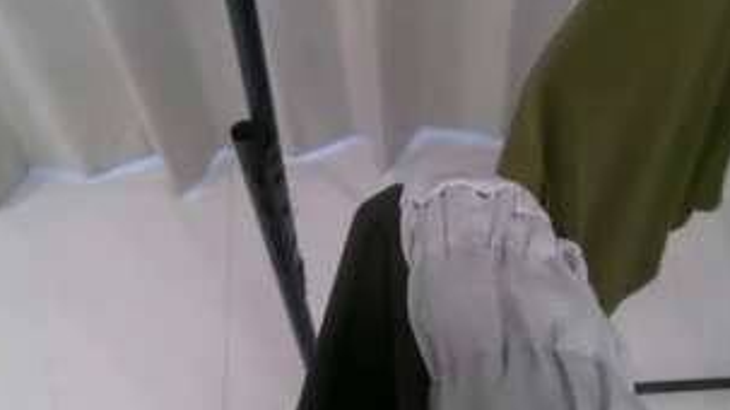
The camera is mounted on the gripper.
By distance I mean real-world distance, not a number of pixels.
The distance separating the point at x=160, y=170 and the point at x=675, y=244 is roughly 1.00 m.
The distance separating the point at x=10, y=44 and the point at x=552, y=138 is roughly 1.12 m.
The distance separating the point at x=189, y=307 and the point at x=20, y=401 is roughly 0.32 m.
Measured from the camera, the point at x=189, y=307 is 1.38 m away.
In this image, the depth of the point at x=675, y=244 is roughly 1.43 m.
